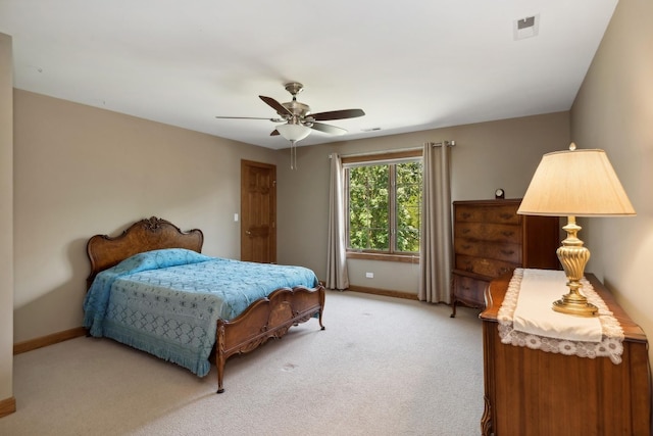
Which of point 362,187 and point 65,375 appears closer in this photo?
point 65,375

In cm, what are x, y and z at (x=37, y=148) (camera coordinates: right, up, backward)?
(-285, 68, -330)

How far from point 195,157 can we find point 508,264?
166 inches

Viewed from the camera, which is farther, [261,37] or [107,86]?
[107,86]

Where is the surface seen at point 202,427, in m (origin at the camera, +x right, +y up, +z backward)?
(-0.76, -1.29, -2.07)

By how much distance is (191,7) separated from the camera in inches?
76.9

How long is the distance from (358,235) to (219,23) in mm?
3966

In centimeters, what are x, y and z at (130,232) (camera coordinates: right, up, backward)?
(-235, -17, -402)

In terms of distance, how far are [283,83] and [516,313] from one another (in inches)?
102

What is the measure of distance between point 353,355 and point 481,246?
1.94 m

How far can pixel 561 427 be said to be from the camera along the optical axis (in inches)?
50.4

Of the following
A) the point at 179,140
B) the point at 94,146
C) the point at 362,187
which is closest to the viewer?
the point at 94,146

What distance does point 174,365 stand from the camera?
2.90m

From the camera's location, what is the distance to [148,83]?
306 cm

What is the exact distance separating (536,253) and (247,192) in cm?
421

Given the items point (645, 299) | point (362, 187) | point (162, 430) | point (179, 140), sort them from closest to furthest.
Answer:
1. point (645, 299)
2. point (162, 430)
3. point (179, 140)
4. point (362, 187)

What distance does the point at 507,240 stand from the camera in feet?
11.6

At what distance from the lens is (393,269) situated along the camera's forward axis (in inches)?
204

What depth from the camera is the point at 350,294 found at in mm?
5297

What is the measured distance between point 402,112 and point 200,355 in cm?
330

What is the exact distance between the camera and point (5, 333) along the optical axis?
2.25 metres

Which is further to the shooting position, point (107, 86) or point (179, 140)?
point (179, 140)

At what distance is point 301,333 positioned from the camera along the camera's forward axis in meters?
3.64
